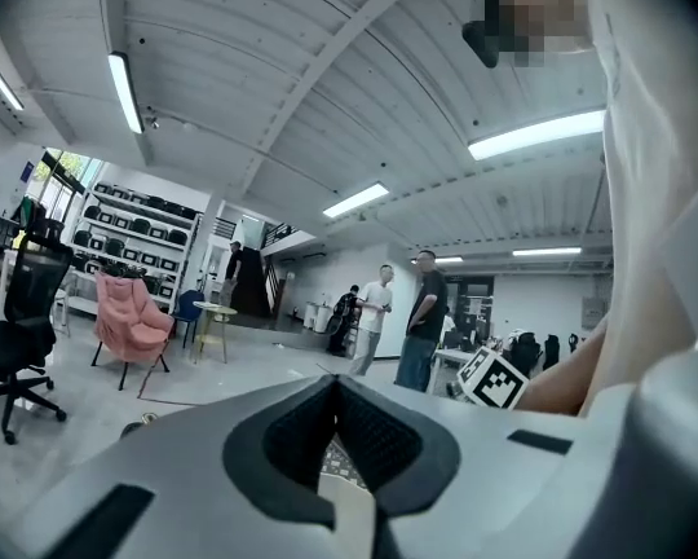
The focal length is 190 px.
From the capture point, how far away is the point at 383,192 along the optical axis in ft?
7.276

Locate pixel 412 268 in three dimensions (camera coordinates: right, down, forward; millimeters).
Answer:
(1709, -294, 5114)

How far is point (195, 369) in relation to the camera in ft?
5.703

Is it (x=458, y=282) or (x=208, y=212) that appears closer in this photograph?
(x=208, y=212)

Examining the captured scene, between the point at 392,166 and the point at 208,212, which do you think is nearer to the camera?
the point at 392,166

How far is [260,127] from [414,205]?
91.79 inches

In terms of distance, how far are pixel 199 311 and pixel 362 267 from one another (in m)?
3.601

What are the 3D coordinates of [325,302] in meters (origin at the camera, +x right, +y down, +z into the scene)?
(-0.633, 0.604, 5.122)

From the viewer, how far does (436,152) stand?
6.221 ft

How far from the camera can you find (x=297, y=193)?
3.214m

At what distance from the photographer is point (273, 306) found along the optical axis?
5.045 meters

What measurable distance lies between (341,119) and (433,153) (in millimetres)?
1075

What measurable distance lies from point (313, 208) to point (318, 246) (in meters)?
1.628

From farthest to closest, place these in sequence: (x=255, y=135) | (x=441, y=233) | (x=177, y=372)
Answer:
(x=441, y=233)
(x=255, y=135)
(x=177, y=372)

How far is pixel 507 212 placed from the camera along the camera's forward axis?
2.568 meters

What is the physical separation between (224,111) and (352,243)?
3.944 m

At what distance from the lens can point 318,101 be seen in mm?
1485

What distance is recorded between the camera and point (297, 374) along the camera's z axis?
2563 millimetres

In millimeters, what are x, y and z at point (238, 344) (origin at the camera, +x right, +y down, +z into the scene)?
(-1981, 1186, 3106)

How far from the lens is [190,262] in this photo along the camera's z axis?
274.0 cm

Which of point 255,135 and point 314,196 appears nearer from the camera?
point 255,135

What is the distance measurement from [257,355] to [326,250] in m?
3.276

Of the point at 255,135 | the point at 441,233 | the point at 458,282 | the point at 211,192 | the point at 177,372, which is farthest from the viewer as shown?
the point at 458,282
